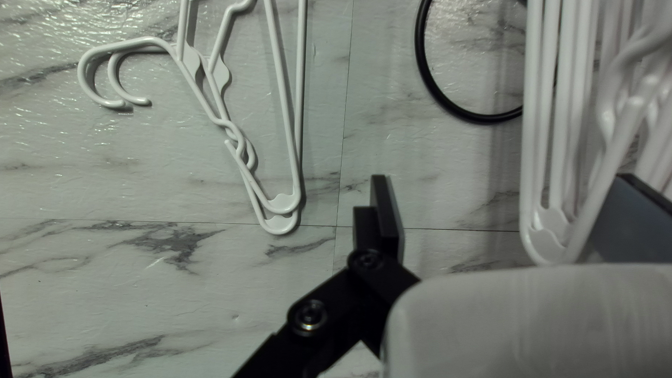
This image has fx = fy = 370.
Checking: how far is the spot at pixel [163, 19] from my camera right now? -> 31.0 cm
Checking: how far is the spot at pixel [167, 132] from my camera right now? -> 33.1 cm
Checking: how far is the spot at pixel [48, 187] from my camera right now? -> 32.4 cm
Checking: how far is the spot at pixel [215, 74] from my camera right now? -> 32.6 cm
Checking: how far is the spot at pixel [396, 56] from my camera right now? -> 34.9 cm
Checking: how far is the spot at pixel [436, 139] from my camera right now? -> 37.4 cm
